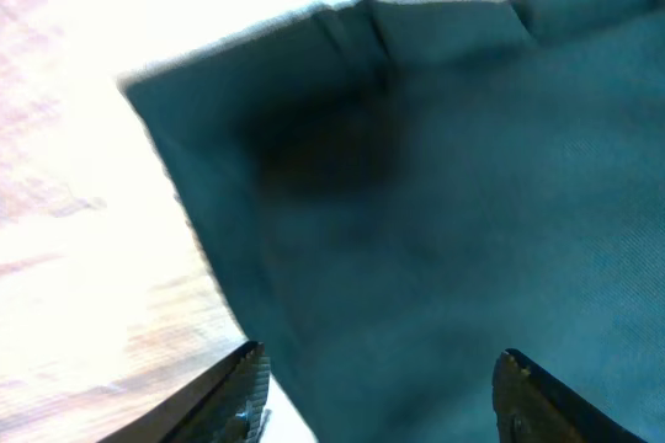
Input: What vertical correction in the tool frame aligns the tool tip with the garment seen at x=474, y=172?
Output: Up 29 millimetres
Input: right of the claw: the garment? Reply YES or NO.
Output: YES
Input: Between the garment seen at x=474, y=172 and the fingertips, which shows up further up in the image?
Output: The garment seen at x=474, y=172
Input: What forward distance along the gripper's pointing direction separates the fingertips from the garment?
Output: 56 millimetres
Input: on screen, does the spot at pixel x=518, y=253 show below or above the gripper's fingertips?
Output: Above
